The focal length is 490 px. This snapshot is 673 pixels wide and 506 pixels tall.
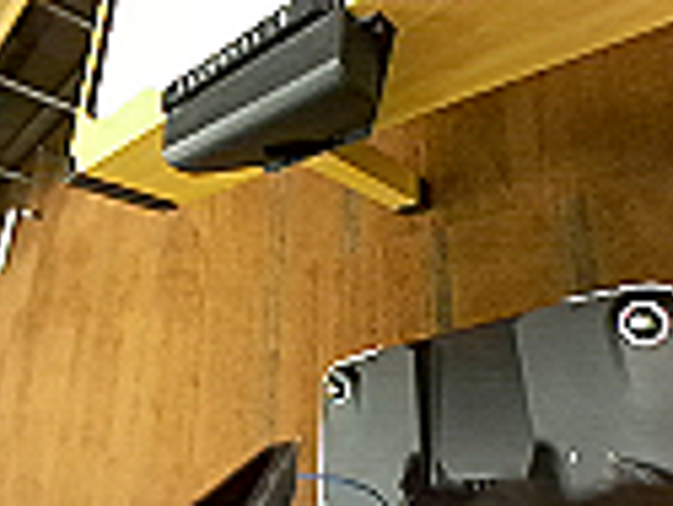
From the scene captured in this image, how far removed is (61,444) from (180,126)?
2753 mm

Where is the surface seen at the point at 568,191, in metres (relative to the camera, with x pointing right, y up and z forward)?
(0.473, 0.127, 0.957)

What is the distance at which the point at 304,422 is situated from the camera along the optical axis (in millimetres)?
1365

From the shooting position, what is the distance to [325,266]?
145.2 cm

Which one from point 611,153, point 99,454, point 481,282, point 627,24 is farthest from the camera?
point 99,454

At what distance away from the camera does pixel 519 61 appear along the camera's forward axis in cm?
35.2

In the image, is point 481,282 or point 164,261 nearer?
point 481,282

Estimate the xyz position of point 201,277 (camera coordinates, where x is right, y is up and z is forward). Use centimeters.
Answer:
(-53.0, -9.7, 198.6)

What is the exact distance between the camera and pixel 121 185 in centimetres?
68.0

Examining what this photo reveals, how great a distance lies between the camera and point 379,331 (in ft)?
4.055

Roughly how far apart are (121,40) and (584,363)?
2.385 feet

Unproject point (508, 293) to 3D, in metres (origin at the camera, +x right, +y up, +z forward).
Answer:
(0.364, -0.086, 1.001)

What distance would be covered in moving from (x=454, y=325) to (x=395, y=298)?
190mm

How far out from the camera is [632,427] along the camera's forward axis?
0.545 metres

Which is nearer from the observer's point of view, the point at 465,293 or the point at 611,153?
the point at 611,153

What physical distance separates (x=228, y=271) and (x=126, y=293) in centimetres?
92.3

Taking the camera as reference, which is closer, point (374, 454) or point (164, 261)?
point (374, 454)

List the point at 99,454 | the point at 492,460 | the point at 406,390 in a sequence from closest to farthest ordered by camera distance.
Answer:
the point at 492,460 < the point at 406,390 < the point at 99,454

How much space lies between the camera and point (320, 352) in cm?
138.2

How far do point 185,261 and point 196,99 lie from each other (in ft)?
5.803

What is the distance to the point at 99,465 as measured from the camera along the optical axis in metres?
2.247

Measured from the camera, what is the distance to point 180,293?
2093mm

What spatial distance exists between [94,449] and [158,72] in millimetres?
2288
